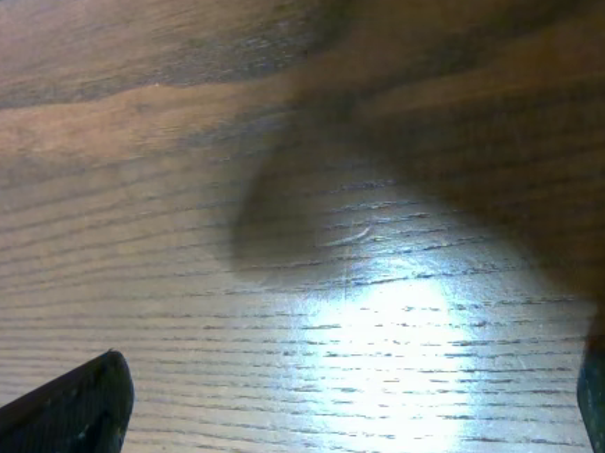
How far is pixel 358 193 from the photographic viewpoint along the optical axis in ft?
0.332

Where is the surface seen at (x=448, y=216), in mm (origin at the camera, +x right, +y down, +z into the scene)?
(31, -2, 94)

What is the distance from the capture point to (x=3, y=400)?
18.4cm

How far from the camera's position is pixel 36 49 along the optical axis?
12.7 cm

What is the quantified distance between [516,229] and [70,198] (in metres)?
0.122

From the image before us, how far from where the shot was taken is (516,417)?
0.329ft

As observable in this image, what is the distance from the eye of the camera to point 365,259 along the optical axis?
0.105m

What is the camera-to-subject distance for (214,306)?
12.8 cm

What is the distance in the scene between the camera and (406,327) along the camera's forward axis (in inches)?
4.16

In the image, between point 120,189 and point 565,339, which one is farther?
point 120,189

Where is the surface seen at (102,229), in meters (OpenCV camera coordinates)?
(-0.057, 0.001, 0.137)

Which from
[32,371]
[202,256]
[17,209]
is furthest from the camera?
[32,371]

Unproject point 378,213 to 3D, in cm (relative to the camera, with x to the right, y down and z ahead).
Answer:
(1.7, -0.3, 10.0)

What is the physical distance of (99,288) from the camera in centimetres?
14.4

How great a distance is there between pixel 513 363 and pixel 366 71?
2.84 inches

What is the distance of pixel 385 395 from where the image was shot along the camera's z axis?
4.46 inches

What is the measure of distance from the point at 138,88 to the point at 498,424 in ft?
0.397

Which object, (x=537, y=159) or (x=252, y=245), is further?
(x=252, y=245)

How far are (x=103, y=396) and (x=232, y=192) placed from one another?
0.052 meters

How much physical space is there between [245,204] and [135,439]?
99 millimetres

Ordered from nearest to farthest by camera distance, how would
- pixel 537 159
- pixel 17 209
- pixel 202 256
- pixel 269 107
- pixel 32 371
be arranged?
pixel 537 159 → pixel 269 107 → pixel 202 256 → pixel 17 209 → pixel 32 371

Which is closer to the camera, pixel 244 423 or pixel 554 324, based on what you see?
pixel 554 324
